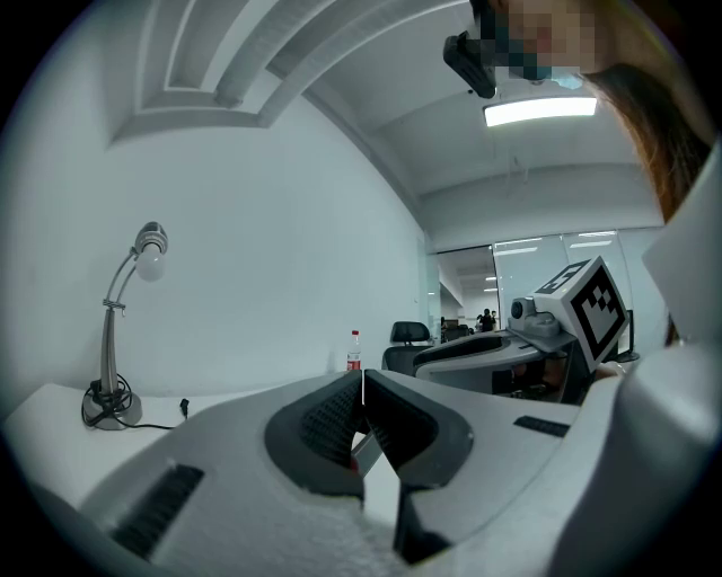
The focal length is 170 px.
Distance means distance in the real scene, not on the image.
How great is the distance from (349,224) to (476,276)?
137.82 inches

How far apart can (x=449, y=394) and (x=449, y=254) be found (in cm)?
311.8

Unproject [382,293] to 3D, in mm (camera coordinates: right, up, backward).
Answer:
(151, -44, -1258)

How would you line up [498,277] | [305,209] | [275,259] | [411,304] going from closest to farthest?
[275,259] → [305,209] → [411,304] → [498,277]

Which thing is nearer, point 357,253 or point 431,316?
point 357,253

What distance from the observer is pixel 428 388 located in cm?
7.5

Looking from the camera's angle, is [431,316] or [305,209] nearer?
[305,209]

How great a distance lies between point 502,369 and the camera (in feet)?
0.303

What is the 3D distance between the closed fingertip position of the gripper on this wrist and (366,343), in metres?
0.976

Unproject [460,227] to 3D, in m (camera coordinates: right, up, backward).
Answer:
(1.557, 0.966, -2.408)

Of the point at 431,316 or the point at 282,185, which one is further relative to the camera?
the point at 431,316

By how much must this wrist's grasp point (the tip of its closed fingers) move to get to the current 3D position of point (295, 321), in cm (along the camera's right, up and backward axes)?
(-28.6, -8.7, -55.7)

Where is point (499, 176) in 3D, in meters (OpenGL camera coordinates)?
(2.240, 1.835, -2.053)

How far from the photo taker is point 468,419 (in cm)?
4.4

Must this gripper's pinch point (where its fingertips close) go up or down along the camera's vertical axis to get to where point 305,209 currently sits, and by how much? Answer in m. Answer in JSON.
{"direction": "up", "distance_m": 0.429}

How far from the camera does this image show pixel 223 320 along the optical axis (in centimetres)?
45.3

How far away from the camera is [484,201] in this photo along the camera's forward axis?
2.226 metres

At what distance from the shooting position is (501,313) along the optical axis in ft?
6.366

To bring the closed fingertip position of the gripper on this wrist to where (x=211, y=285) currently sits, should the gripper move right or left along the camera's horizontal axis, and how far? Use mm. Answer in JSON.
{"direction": "left", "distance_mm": 481}

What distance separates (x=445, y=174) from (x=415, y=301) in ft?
7.110

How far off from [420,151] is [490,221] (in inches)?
58.07

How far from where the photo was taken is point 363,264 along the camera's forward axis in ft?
3.574

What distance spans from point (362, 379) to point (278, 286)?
2.022 feet

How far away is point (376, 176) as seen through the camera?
4.449ft

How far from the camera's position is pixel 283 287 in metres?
0.642

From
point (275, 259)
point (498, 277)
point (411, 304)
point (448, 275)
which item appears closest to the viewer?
point (275, 259)

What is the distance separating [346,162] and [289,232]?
2.492 ft
